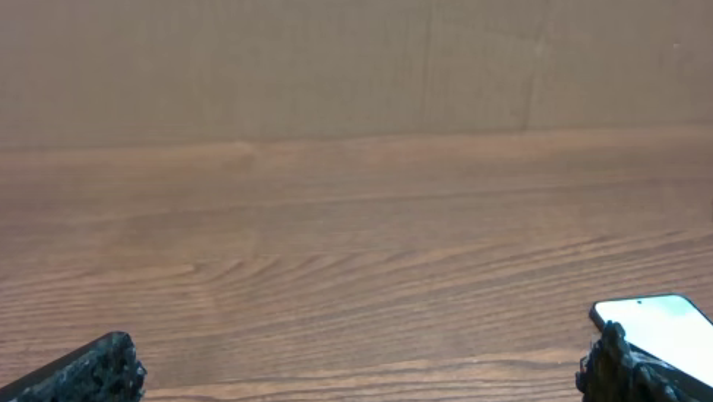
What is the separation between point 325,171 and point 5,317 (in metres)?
0.312

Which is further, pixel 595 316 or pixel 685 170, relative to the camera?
pixel 685 170

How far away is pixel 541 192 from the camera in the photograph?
49.7cm

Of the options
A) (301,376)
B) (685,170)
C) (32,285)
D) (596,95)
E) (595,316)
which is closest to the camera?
(301,376)

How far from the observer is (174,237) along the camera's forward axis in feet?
1.411

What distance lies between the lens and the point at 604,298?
35.7cm

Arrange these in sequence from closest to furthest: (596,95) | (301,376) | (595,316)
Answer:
1. (301,376)
2. (595,316)
3. (596,95)

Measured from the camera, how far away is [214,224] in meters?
0.448

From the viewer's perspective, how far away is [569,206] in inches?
18.52

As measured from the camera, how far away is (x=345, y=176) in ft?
1.731

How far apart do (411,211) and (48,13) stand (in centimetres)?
45.2

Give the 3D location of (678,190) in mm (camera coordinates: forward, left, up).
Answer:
(499, -349, 11)

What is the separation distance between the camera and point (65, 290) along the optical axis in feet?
1.220

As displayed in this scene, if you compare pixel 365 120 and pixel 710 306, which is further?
pixel 365 120

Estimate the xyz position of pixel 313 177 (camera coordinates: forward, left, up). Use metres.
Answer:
(0.525, 0.047, 0.026)

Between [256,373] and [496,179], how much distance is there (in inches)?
13.27

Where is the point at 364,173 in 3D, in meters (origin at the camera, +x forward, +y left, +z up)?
(0.535, -0.009, 0.031)

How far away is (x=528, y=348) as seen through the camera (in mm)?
317

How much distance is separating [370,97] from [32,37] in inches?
15.39

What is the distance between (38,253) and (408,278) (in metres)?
0.314

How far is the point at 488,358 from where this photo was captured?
1.016 ft

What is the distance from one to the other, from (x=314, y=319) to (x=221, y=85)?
13.96 inches

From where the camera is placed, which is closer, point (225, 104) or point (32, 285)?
point (32, 285)
